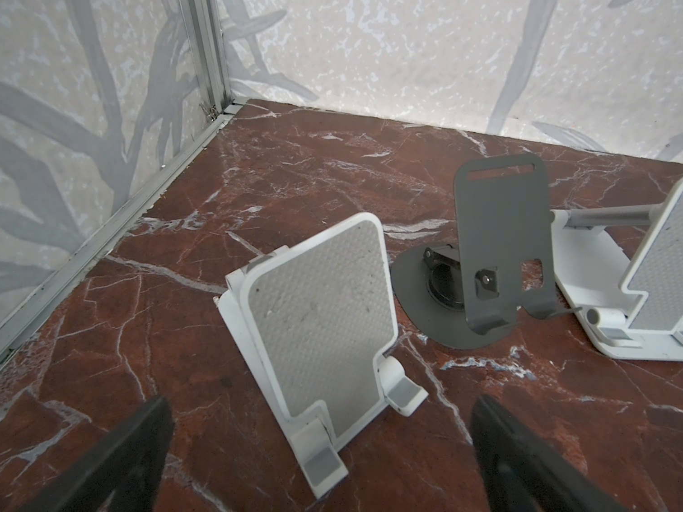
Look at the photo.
Are my fingertips within 39 cm of the white stand @ (596,283)?
yes
